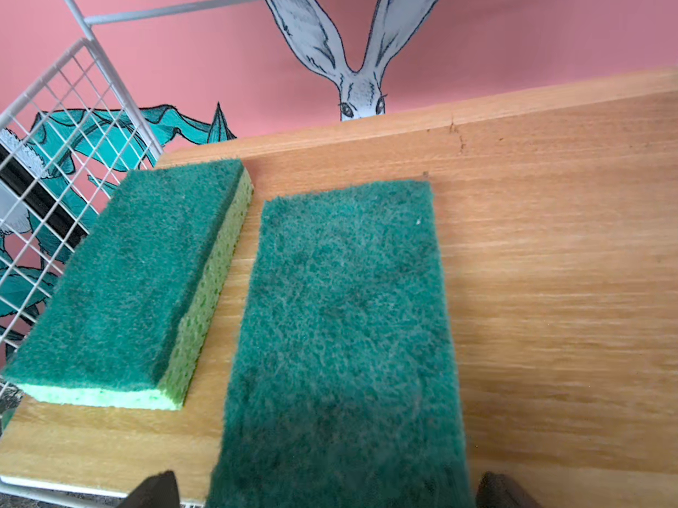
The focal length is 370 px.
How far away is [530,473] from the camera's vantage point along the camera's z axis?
3.88 inches

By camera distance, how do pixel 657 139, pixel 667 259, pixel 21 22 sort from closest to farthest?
pixel 667 259, pixel 657 139, pixel 21 22

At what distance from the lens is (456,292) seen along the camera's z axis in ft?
0.45

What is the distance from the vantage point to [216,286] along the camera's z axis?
15.9 cm

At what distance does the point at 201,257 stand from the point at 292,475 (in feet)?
0.29

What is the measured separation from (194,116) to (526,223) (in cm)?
40.2

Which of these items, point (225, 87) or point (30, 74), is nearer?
point (225, 87)

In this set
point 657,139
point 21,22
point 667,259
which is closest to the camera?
point 667,259

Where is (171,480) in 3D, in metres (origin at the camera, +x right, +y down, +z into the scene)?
(-0.041, 0.052, 0.086)

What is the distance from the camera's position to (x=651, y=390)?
10.5 centimetres

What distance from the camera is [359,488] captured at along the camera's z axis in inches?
3.47

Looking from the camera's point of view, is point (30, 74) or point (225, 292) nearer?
point (225, 292)

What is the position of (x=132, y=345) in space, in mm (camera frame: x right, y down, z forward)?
(-75, 31, 129)

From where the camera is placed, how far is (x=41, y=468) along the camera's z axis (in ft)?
0.42

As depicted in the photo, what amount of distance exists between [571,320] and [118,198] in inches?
8.07

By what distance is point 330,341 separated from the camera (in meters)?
0.11

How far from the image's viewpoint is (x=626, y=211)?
143mm

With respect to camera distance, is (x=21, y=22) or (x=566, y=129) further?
(x=21, y=22)

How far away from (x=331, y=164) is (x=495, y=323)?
4.54 inches

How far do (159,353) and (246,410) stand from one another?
0.04m

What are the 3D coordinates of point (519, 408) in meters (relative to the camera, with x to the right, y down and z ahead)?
(0.053, 0.043, 0.109)

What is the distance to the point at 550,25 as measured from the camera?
0.32m

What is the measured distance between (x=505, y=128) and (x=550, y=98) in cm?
2.9
